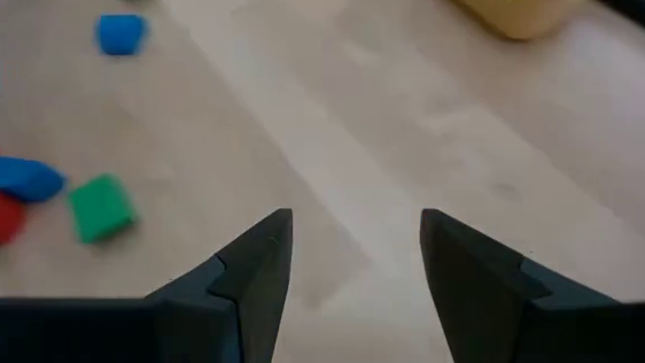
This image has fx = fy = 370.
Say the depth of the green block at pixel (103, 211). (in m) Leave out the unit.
0.23

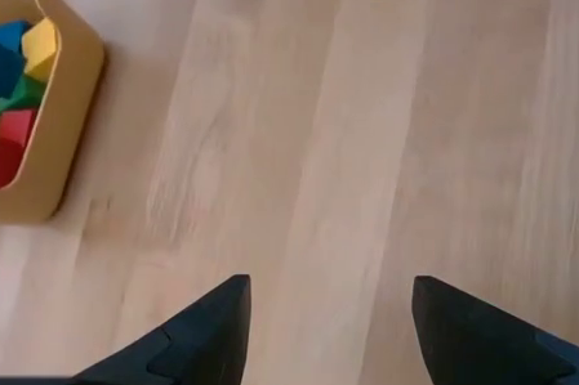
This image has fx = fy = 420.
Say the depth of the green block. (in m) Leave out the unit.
0.25

